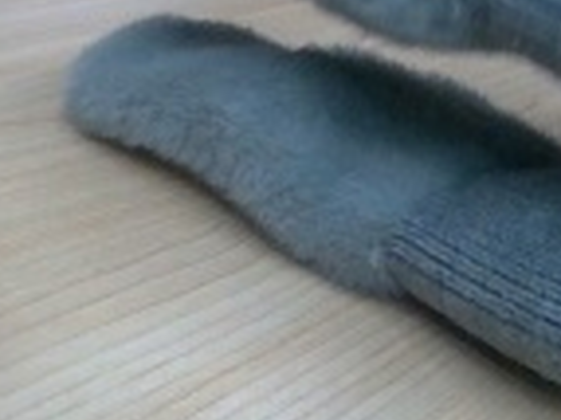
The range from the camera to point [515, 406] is 193 millimetres.
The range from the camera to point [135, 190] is 263 millimetres.
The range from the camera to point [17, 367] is 191 millimetres.
